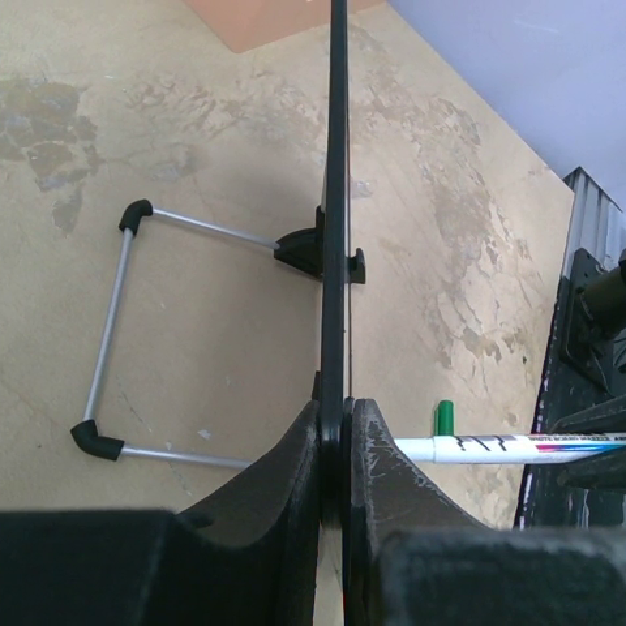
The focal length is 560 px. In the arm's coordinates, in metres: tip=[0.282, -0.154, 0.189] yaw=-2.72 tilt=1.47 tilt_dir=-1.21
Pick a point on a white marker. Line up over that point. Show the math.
White marker: pixel (479, 449)
Spot straight below the gripper: (153, 549)
Offset right in the image ≈ 0.065 m
Offset up in the image ≈ 0.011 m
Image right, in the arm's axes = (cos(yaw), sin(yaw)) = (cos(-2.72), sin(-2.72)) = (-0.912, -0.409)
Image up, in the arm's axes = (-sin(yaw), cos(yaw)) = (0.409, -0.912)
Move = offset right × image right + offset up × image up = 0.065 × (-0.912, -0.409) + 0.011 × (0.409, -0.912) = (-0.055, -0.037) m
New position = tip + move = (0.282, -0.154) + (-0.055, -0.037) = (0.227, -0.191) m
Distance to move = √((-0.055)² + (-0.037)²) = 0.066 m
Lined up before the move (within 0.02 m)? 0.066 ≥ 0.02, so no
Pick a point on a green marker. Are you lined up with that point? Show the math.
Green marker: pixel (445, 411)
Spot straight below the gripper: (153, 549)
Offset right in the image ≈ 0.193 m
Offset up in the image ≈ 0.126 m
Image right, in the arm's axes = (cos(yaw), sin(yaw)) = (cos(-2.72), sin(-2.72)) = (-0.912, -0.409)
Image up, in the arm's axes = (-sin(yaw), cos(yaw)) = (0.409, -0.912)
Move = offset right × image right + offset up × image up = 0.193 × (-0.912, -0.409) + 0.126 × (0.409, -0.912) = (-0.124, -0.194) m
New position = tip + move = (0.282, -0.154) + (-0.124, -0.194) = (0.158, -0.348) m
Distance to move = √((-0.124)² + (-0.194)²) = 0.230 m
Lined up (within 0.02 m)? 0.230 ≥ 0.02, so no
